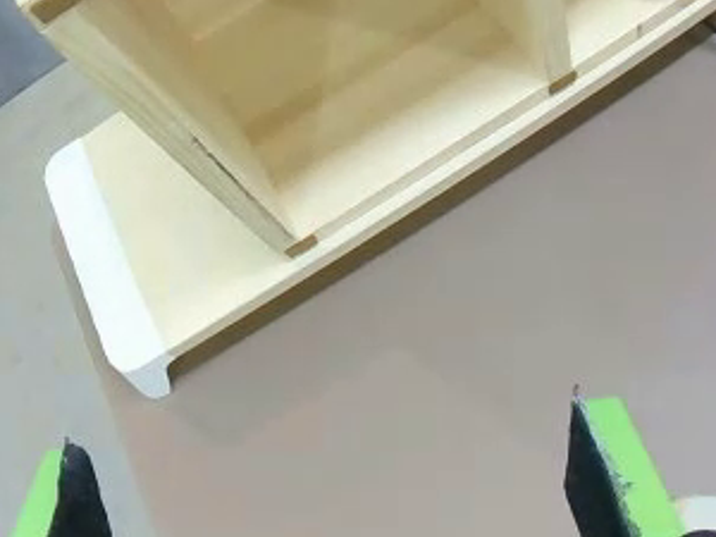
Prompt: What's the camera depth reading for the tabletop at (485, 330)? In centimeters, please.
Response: 55 centimeters

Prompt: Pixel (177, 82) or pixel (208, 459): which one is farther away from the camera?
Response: pixel (208, 459)

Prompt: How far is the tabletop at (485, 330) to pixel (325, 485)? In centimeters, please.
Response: 14 centimeters

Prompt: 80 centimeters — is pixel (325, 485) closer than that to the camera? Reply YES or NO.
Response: YES

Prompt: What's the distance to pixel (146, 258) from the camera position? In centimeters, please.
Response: 56 centimeters

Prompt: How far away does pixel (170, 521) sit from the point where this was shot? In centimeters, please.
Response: 56 centimeters

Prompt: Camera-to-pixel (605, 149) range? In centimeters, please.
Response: 56 centimeters

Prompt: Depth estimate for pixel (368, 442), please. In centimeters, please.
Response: 54 centimeters

